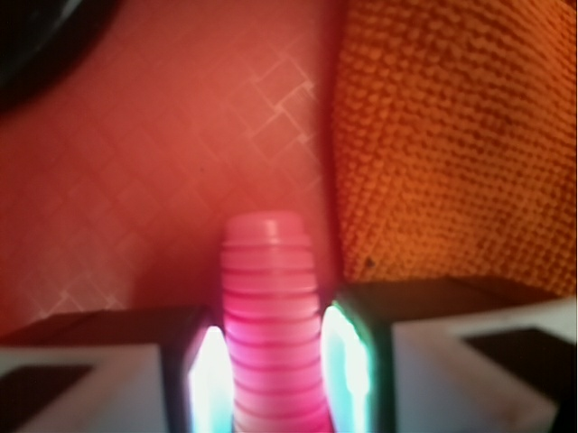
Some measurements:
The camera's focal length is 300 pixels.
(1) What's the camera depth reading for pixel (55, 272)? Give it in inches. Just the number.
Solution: 2.5
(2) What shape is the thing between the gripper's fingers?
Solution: A ridged cylinder with a narrower end
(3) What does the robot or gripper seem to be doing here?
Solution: Gripping a ridged pink object
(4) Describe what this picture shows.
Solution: A close-up of a ridged pink object between two gripper fingers, above a red surface with a woven pattern, with a textured orange cloth to the right and part of a dark object in the top left corner.
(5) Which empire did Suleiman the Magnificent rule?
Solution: The Ottoman Empire
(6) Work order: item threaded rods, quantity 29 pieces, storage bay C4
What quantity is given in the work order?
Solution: 29 pieces
